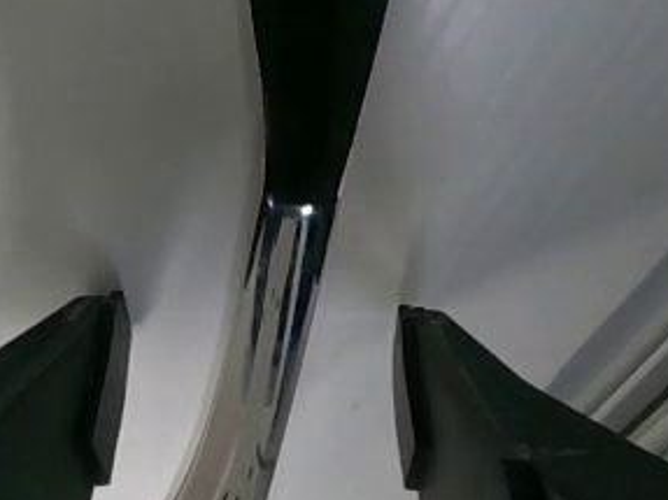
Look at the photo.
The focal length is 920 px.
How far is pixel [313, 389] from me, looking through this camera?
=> About 17 cm.
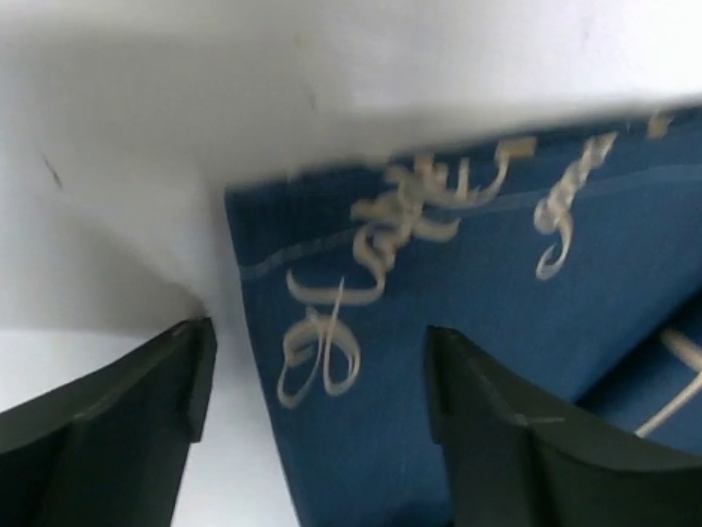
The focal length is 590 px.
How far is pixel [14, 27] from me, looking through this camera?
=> About 9 cm.
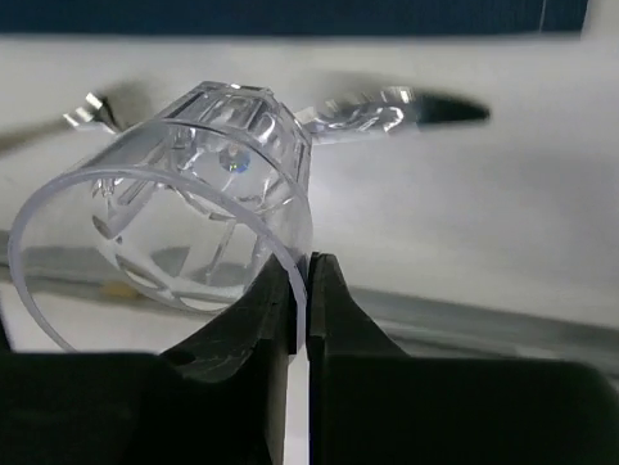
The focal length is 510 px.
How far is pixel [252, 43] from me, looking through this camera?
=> About 27 cm.
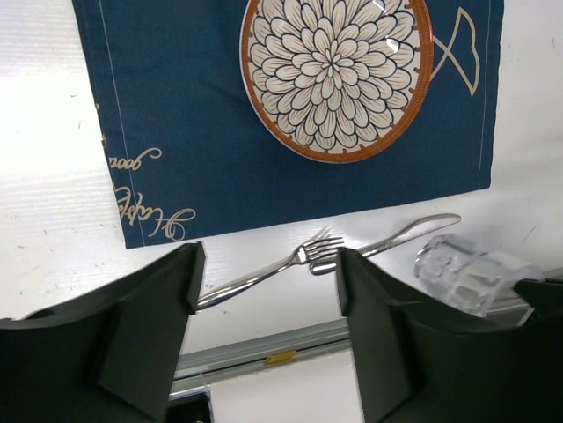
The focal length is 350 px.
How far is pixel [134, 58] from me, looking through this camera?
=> About 32 cm.
